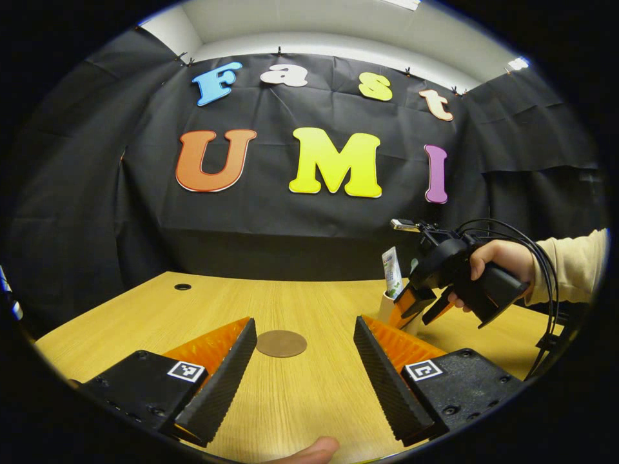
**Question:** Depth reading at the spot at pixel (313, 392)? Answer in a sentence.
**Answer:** It's 183mm away.

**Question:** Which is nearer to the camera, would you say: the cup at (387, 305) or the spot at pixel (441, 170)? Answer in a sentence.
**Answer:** The cup at (387, 305) is nearer the lens.

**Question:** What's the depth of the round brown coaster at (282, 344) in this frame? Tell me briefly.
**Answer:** Around 296mm.

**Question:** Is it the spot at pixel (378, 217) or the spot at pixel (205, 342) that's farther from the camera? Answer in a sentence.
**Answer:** It's the spot at pixel (378, 217).

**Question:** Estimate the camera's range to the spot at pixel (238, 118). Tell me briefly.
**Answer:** 638mm, roughly.

